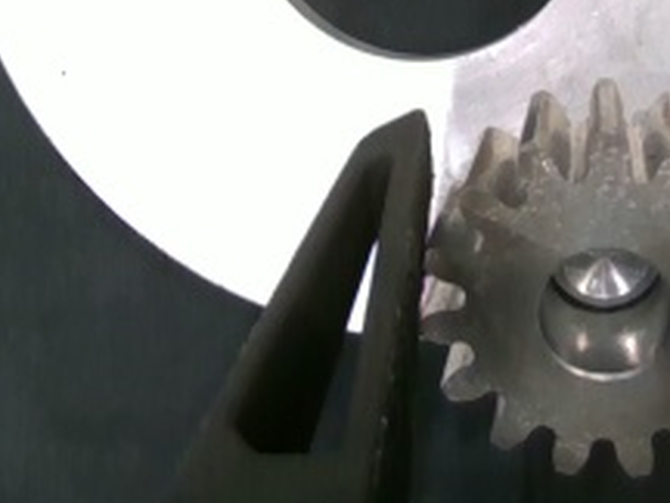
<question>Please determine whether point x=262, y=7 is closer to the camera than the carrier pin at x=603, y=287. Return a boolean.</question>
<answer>False</answer>
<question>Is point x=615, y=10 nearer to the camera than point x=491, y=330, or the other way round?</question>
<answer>Point x=491, y=330</answer>
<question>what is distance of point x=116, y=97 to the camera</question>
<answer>Roughly 0.157 m</answer>
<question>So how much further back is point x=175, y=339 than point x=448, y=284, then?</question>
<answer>Roughly 0.066 m</answer>
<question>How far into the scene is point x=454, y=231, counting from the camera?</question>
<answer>Roughly 0.108 m</answer>
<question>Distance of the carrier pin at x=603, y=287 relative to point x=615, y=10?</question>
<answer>Roughly 0.046 m</answer>
